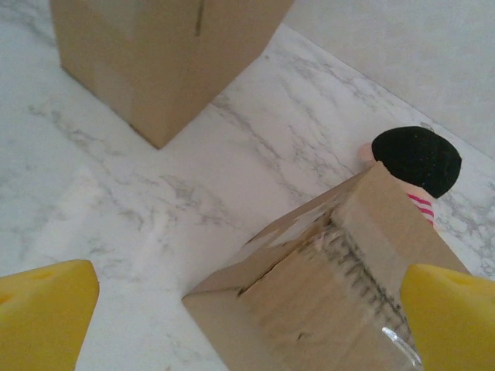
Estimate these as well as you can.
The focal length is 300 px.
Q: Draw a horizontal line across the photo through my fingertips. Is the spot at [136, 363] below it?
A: yep
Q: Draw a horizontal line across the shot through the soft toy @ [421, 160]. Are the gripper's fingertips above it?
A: nope
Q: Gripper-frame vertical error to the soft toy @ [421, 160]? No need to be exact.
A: 8 cm down
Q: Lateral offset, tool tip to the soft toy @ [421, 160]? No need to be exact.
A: 20 cm to the right
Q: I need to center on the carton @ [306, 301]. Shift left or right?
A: right
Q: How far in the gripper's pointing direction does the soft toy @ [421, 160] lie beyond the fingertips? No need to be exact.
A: ~25 cm
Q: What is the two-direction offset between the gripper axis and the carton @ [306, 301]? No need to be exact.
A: 3 cm to the right, 5 cm down
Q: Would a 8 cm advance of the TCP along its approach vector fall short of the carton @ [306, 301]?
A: nope
